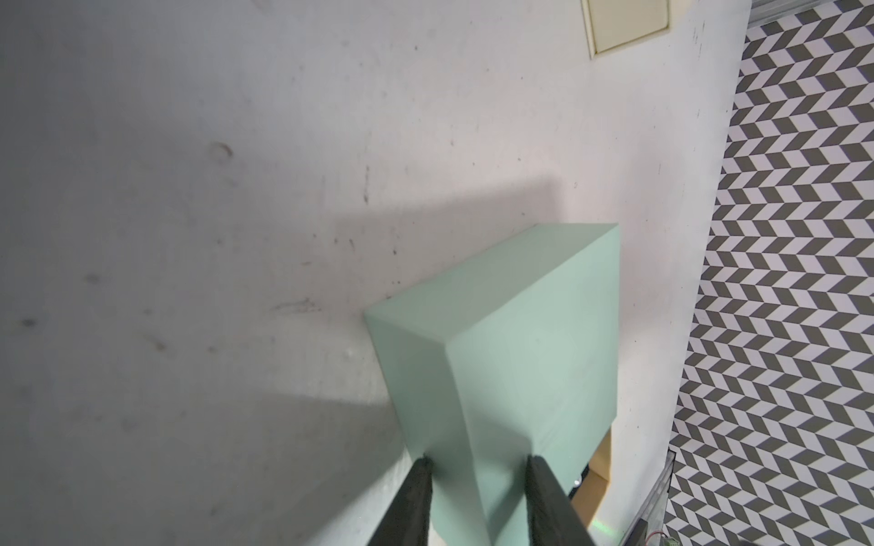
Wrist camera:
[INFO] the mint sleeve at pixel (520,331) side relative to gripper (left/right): right
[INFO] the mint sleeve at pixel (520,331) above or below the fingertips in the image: above
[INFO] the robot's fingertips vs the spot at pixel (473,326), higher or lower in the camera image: lower
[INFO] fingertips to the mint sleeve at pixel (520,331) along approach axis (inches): 0.3
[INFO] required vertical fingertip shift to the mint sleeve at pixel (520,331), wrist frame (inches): up by 1.6
